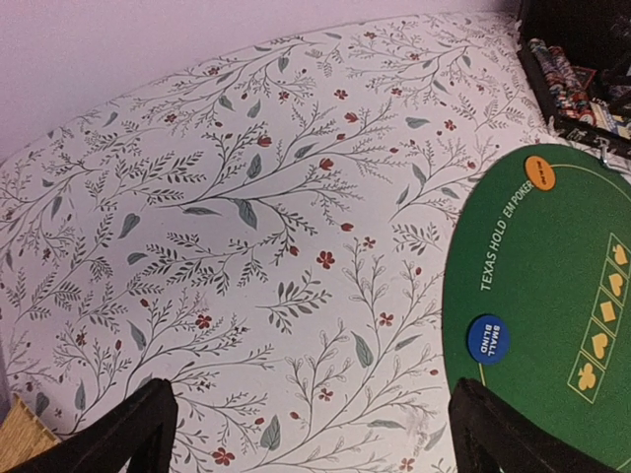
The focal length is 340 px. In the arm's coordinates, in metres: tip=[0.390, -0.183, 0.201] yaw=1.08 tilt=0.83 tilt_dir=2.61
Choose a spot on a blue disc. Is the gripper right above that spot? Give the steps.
Blue disc: at (487, 339)
Going straight down, the gripper lands at: (303, 376)
Offset right in the picture ≈ 0.177 m
Offset up in the picture ≈ 0.024 m
Picture right, in the arm's axes = (cos(yaw), sin(yaw)) = (cos(1.08), sin(1.08)) = (0.471, 0.882)
Picture up, in the arm's axes = (-sin(yaw), cos(yaw)) = (-0.882, 0.471)
Move = offset right × picture right + offset up × picture up = 0.177 × (0.471, 0.882) + 0.024 × (-0.882, 0.471) = (0.062, 0.167) m
Target = tip + move = (0.390, -0.183) + (0.062, 0.167) = (0.452, -0.016) m
Length of the move = √(0.062² + 0.167²) = 0.178 m
Lined up (within 0.02 m)? 0.178 ≥ 0.02, so no
